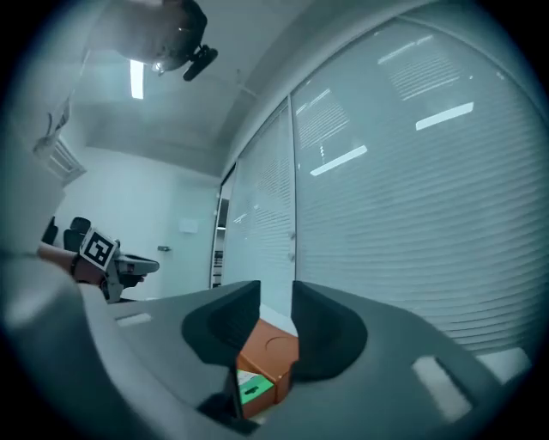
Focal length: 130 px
(1) How long would a straight line from pixel (191, 271) to pixel (243, 143) be?
[1] 1.98 m
[2] 3.91 m
Solution: [1]
(2) which is deeper pixel (170, 141) or pixel (359, 130)
[1] pixel (170, 141)
[2] pixel (359, 130)
Solution: [1]
(3) In this image, which is closer: pixel (288, 186) or pixel (191, 271)?
[1] pixel (191, 271)
[2] pixel (288, 186)
Solution: [2]
(4) How far does pixel (294, 111) lie from the point of view of this shot?
[1] 0.33 m
[2] 0.71 m
[3] 1.50 m
[4] 3.19 m
Solution: [2]
